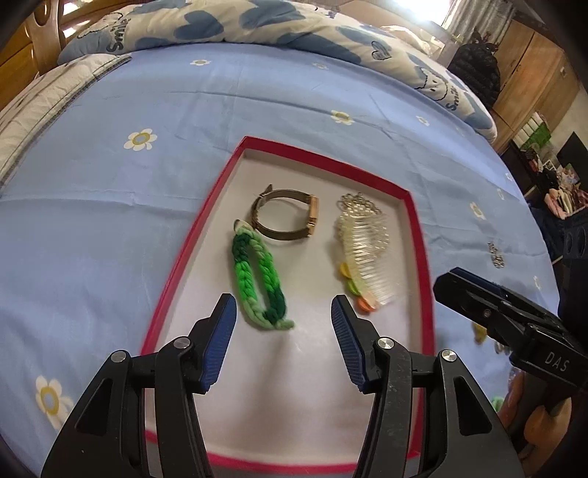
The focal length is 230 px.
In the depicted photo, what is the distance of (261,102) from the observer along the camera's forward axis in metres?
0.314

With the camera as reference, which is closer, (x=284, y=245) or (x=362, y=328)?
(x=362, y=328)

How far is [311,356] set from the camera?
154mm

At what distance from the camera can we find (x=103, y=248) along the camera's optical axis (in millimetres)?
154

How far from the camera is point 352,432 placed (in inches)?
4.91

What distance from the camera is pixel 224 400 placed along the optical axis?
0.406 feet

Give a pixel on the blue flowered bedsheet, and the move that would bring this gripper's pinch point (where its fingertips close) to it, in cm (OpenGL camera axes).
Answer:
(110, 184), offset (-18.6, 9.7, -5.6)

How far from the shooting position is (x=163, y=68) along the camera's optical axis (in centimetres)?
33.9

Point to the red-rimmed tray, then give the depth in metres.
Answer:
[191,235], 0.155 metres

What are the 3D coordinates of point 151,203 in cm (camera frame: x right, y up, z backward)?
(-12.7, 3.7, -18.8)

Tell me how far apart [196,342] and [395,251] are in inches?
8.51

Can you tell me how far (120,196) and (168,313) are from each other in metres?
0.135

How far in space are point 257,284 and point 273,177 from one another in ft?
0.399

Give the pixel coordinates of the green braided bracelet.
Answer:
[259,279]

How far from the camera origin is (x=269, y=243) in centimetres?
19.6

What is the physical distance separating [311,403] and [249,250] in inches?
5.08

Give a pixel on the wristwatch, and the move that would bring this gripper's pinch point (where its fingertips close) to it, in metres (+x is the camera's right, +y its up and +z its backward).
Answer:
[290,217], offset (0.007, 0.059, -0.087)

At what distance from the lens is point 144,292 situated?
5.85 inches

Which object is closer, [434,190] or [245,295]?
[245,295]

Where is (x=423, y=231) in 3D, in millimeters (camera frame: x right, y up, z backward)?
(181, 14, -256)

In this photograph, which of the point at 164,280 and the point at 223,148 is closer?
the point at 164,280
